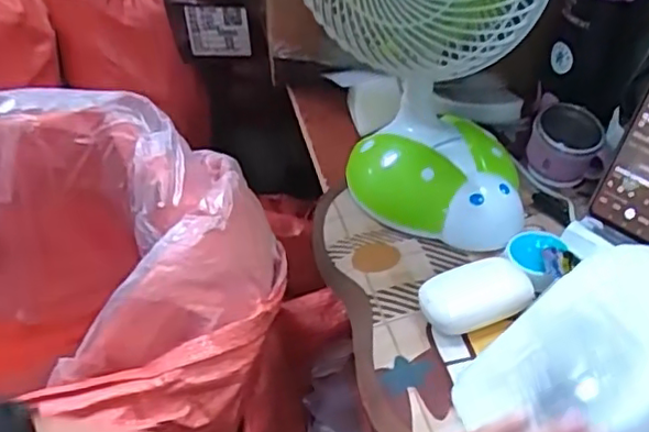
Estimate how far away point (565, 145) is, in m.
0.642
